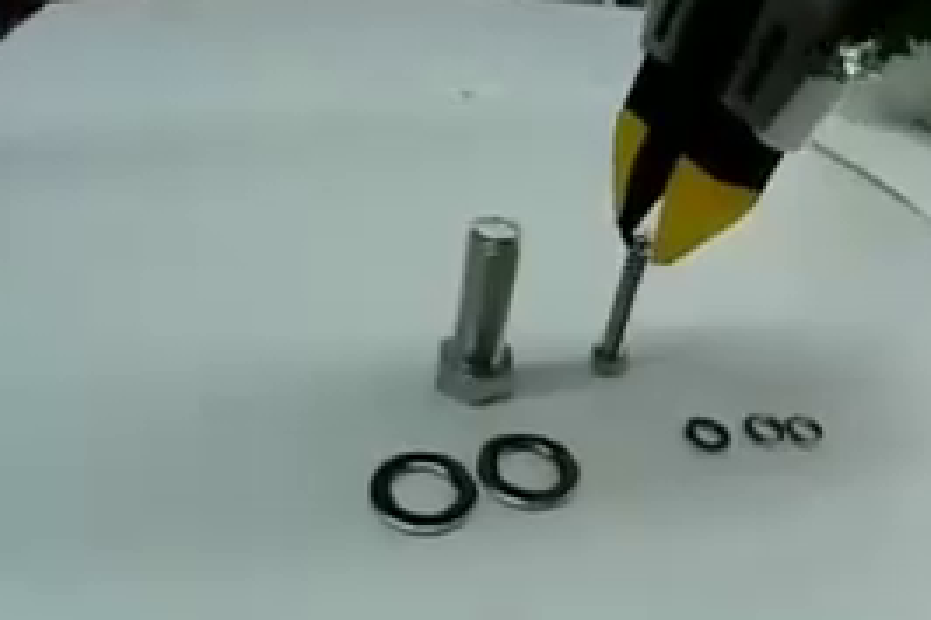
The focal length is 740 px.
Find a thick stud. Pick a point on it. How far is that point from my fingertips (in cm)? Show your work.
Where the fingertips would meet: pixel (448, 618), depth: about 12.4 cm
Thick stud: pixel (484, 310), depth: about 26.9 cm
Forward = object depth - fingertip depth = 26.9 - 12.4 = 14.5 cm
Right of the fingertips: about 1.0 cm
Down from the fingertips: about -5.9 cm
Distance = sqrt(forward^2 + right^2 + down^2) = sqrt(14.5^2 + 1.0^2 + (-5.9)^2) = 15.7 cm
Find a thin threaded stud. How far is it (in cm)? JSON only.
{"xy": [621, 310], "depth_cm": 29.4}
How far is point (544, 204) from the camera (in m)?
0.440
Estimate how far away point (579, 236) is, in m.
0.410
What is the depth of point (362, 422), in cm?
26.7
